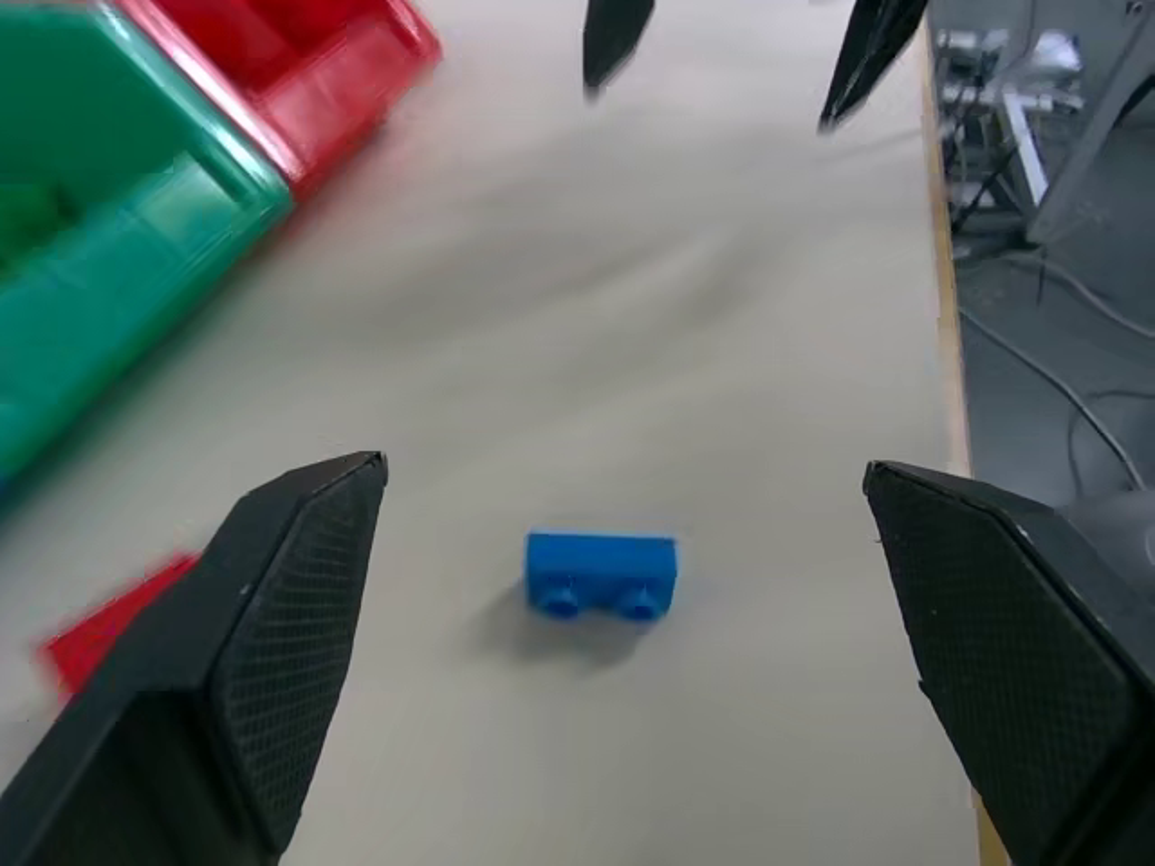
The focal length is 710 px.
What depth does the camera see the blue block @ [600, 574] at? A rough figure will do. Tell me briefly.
The camera sees the blue block @ [600, 574] at a depth of 16 centimeters.

